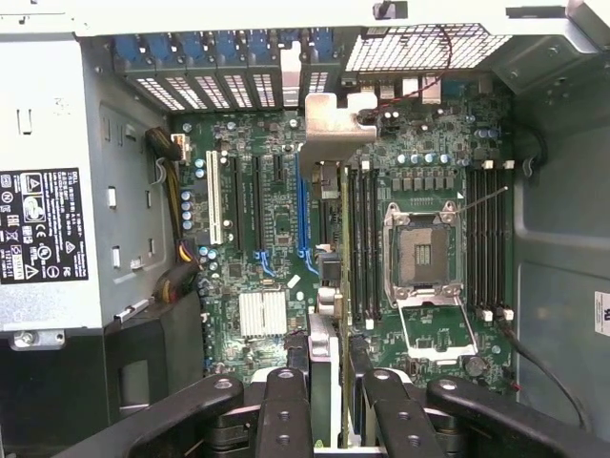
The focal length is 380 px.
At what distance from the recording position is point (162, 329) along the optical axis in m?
0.25

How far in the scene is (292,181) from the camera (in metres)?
0.36

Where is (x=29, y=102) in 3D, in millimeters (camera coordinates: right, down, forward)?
(-153, -73, 206)

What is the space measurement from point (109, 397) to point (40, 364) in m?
0.04

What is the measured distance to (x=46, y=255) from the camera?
0.21 meters

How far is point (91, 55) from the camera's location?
0.22m

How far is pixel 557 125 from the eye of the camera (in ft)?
0.99

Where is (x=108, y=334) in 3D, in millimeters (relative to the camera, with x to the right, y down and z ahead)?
(-115, 59, 219)

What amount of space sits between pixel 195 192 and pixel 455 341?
0.959 feet

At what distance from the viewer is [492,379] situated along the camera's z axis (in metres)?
0.38

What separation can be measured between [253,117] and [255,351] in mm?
224

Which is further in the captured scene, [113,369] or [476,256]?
[476,256]

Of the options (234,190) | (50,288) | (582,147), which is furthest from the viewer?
(234,190)

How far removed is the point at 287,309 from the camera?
1.194 feet

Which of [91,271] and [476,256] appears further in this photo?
[476,256]

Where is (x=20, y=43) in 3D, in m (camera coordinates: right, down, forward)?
(-0.156, -0.105, 0.204)

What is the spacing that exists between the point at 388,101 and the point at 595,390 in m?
0.28

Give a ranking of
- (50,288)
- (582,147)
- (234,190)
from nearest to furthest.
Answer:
(50,288) → (582,147) → (234,190)

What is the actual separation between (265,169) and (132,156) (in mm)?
122

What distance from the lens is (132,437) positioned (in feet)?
0.26

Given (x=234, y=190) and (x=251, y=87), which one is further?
(x=234, y=190)

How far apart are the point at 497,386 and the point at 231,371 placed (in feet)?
0.88

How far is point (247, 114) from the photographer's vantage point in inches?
13.90
